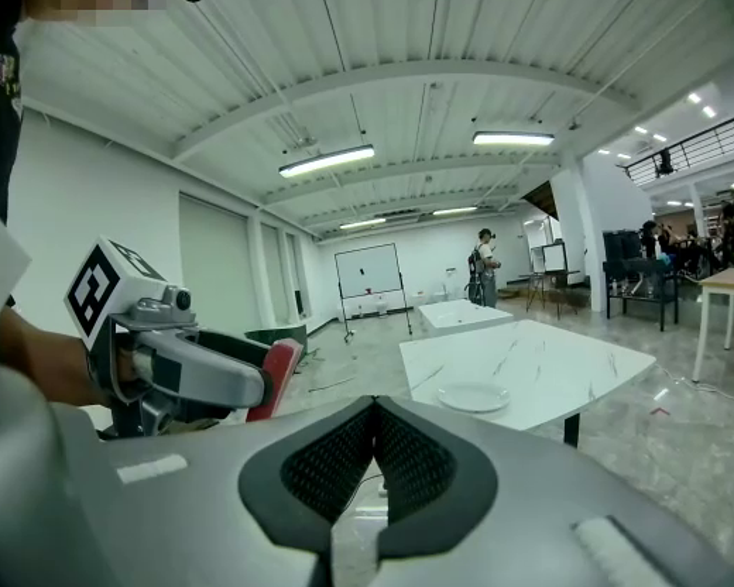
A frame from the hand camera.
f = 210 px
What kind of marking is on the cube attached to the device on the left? It has a black and white square marker pattern, like a coded tag.
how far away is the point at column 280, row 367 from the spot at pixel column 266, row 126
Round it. ~2.8m
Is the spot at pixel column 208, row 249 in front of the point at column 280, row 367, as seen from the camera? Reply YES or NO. NO
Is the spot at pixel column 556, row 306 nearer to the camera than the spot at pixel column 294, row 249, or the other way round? The spot at pixel column 556, row 306
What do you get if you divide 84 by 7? 84 divided by 7 is 12.
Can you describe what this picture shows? It shows a large white room seen from a gripper's camera, with another hand-held gripper on the left, white tables, a whiteboard on a stand and some people in the background.
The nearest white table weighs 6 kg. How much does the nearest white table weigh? The nearest white table weighs 6 kg.
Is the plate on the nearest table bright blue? No, the plate on the table is white.
